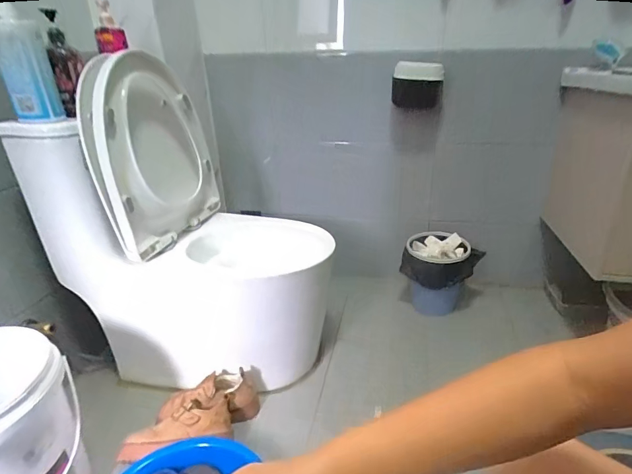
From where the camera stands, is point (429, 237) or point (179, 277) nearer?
point (179, 277)

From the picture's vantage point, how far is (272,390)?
1.044 metres

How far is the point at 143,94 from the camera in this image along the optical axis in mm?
1069

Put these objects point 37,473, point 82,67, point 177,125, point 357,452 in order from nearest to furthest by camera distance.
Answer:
point 357,452 < point 37,473 < point 82,67 < point 177,125

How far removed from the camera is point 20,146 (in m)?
0.858

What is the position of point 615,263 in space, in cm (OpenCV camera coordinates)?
(71.7, 6.4, 84.9)

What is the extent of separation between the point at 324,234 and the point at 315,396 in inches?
17.40

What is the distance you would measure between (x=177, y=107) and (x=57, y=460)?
33.52 inches

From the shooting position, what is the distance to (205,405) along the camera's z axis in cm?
94.1

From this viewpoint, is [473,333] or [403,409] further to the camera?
[473,333]

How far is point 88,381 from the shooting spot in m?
1.122

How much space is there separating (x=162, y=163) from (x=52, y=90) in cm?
36.9

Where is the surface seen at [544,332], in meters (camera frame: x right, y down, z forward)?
(0.736, 0.308, 1.165)

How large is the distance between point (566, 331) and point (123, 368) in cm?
133.1

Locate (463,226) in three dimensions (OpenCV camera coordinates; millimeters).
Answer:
(523, -36, 1309)

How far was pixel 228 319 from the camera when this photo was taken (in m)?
0.969

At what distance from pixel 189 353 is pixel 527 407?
2.914ft

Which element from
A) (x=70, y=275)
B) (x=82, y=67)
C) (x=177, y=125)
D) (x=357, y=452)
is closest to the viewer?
(x=357, y=452)

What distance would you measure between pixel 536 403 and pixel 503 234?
1133 mm

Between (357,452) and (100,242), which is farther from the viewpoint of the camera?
(100,242)

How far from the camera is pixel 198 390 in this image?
0.947m

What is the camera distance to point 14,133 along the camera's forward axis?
84.5 centimetres

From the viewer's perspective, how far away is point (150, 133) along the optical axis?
1131mm
